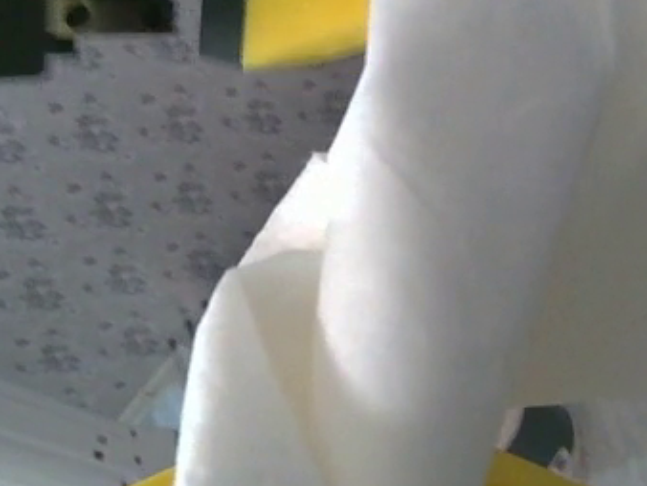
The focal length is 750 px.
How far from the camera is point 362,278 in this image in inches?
2.48

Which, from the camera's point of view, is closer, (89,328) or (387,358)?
(387,358)

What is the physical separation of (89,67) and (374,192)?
692 mm

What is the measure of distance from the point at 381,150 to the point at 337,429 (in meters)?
0.02

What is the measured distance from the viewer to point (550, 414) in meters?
0.47

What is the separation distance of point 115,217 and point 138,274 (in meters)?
0.08

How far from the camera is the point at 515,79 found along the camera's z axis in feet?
0.22

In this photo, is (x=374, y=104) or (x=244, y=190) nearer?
(x=374, y=104)

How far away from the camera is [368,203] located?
63 mm

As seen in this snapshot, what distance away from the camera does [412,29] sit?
0.06 m

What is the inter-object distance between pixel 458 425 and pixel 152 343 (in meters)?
0.85

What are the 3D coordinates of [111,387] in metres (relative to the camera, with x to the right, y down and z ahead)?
(-0.244, 0.165, 0.888)

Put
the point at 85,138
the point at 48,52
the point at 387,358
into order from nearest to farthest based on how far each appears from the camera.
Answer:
the point at 387,358
the point at 48,52
the point at 85,138

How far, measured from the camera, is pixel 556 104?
0.222ft

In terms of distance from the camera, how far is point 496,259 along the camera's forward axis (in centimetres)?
6.5

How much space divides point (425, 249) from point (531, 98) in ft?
0.06

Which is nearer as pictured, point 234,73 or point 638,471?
point 638,471

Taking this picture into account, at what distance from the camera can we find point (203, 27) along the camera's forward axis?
0.16 m

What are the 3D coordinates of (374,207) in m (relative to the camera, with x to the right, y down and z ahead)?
(0.004, -0.003, 0.063)

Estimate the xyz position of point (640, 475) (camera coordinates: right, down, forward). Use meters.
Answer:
(0.194, 0.142, 0.470)

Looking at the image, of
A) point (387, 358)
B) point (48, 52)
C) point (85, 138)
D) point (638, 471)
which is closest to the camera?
point (387, 358)

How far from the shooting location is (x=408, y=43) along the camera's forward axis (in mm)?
64

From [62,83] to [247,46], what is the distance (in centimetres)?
59.9
